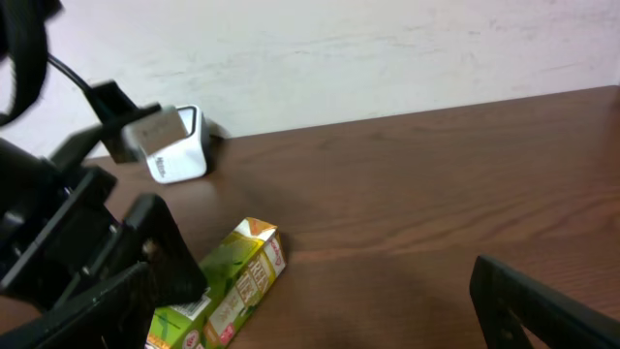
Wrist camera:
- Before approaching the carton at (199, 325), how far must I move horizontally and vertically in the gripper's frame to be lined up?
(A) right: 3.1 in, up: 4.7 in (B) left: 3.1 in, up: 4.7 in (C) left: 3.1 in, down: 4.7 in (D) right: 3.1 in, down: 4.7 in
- C
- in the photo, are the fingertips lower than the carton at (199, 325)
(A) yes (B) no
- B
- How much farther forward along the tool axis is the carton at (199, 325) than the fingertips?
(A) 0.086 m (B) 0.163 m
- A
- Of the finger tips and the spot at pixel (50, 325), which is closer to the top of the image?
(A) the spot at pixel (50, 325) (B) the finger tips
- B
